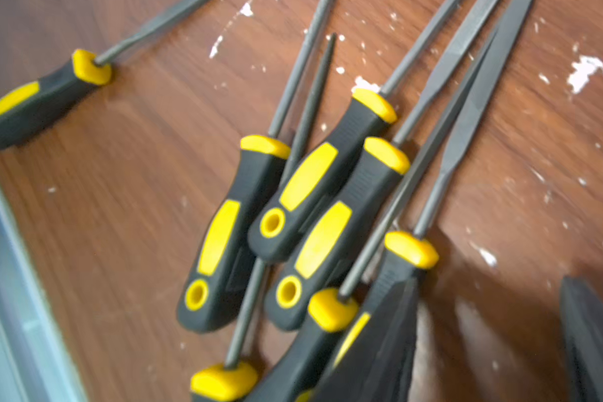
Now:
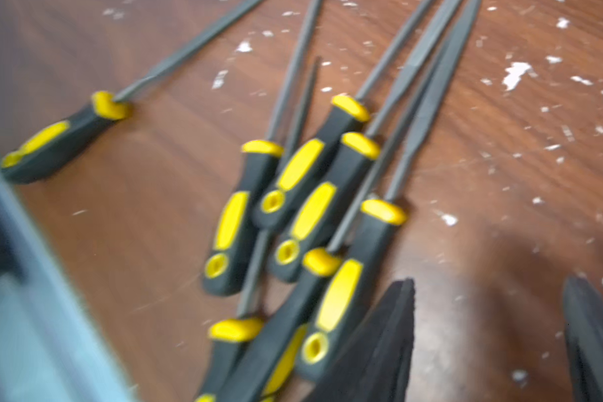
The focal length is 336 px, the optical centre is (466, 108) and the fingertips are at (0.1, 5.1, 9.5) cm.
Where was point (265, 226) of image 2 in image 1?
[262, 254]
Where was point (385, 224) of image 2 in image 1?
[413, 268]
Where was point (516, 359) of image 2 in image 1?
out of view
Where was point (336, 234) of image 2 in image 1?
[351, 271]
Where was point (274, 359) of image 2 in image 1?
out of view
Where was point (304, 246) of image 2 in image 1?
[310, 287]
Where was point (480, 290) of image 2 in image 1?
[525, 360]
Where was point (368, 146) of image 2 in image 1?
[395, 156]
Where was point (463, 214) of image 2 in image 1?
[508, 253]
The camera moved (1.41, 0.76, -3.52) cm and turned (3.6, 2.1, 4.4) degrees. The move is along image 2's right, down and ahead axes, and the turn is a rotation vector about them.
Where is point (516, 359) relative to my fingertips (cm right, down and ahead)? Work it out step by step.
Same point in image 1: out of view, so can't triangulate
Estimated depth ≈ 11.9 cm
Right of the camera ≈ 1.8 cm
Down from the camera ≈ 8.3 cm
From the fingertips = (right, down, depth) - fingertips = (1.8, 8.3, 11.9) - (0.1, 5.1, 9.5) = (1.7, 3.2, 2.4) cm
Between the fingers? no
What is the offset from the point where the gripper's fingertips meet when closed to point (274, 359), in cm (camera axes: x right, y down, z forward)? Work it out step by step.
Same point in image 1: out of view, so can't triangulate
Estimated depth ≈ 12.4 cm
Right of the camera ≈ -7.1 cm
Down from the camera ≈ 8.7 cm
From the fingertips = (right, down, depth) - fingertips = (-7.1, 8.7, 12.4) - (0.1, 5.1, 9.5) = (-7.2, 3.6, 2.9) cm
Between the fingers? no
